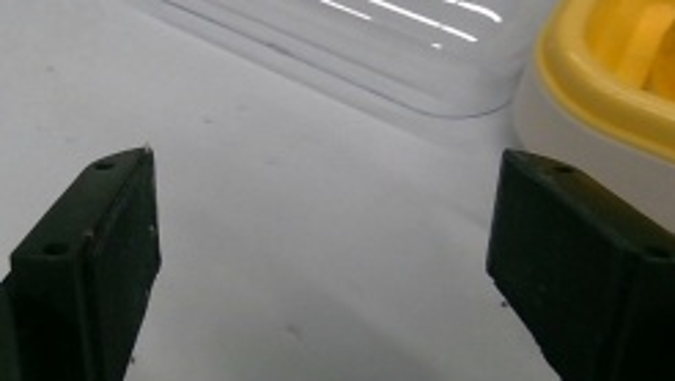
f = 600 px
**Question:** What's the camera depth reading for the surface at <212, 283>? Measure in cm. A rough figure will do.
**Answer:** 13 centimetres

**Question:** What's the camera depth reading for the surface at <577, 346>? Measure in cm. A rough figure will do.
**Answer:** 8 centimetres

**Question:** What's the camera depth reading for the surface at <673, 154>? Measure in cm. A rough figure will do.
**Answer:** 12 centimetres

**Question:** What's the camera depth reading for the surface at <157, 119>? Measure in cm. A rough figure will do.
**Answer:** 16 centimetres

